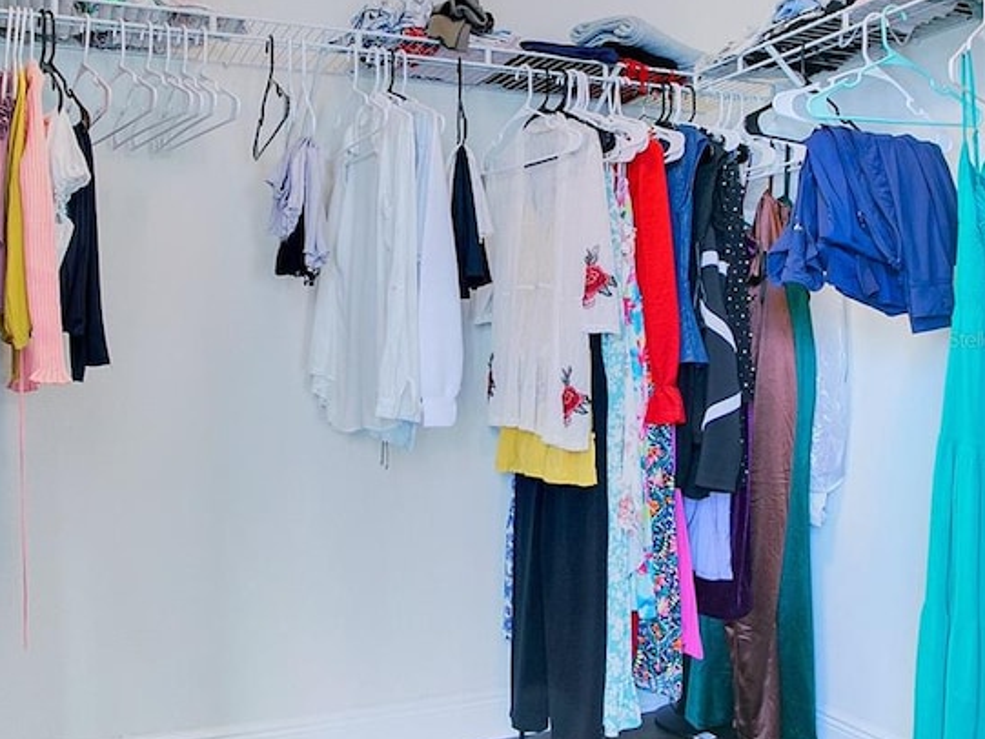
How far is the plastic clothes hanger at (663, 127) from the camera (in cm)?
229.3
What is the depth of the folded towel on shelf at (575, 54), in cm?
247.1
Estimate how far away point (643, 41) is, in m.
2.52
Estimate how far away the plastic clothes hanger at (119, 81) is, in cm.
240.4
